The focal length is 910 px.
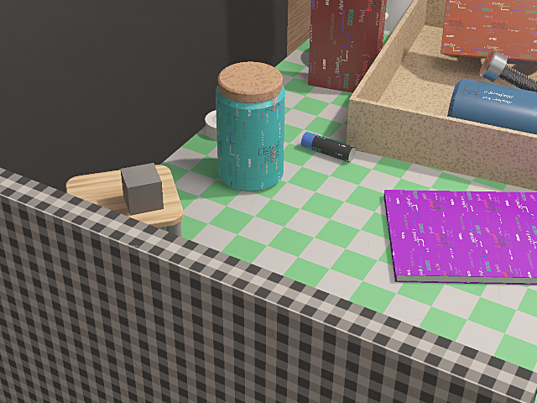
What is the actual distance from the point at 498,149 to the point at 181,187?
39.4cm

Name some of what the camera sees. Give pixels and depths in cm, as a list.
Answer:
- jar [250, 126]: 106.4 cm

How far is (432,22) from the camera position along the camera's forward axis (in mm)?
1487

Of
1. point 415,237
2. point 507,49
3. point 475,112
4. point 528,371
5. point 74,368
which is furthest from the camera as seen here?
point 507,49

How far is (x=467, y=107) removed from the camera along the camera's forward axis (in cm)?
116.9

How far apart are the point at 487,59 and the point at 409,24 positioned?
20.3 cm

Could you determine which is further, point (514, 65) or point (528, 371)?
point (514, 65)

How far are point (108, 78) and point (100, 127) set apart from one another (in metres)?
0.084

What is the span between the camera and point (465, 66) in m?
1.382

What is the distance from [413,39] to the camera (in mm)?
1432

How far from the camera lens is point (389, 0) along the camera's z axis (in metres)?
1.452

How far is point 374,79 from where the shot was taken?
1.241m

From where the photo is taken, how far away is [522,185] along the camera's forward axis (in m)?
1.136

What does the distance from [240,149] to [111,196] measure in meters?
0.208

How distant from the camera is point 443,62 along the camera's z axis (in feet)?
4.567

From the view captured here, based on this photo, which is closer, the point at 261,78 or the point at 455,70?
the point at 261,78

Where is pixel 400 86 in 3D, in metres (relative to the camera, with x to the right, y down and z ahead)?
(0.193, -0.167, 1.332)

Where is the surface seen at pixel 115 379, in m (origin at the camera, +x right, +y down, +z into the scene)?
(-0.092, 0.107, 0.548)
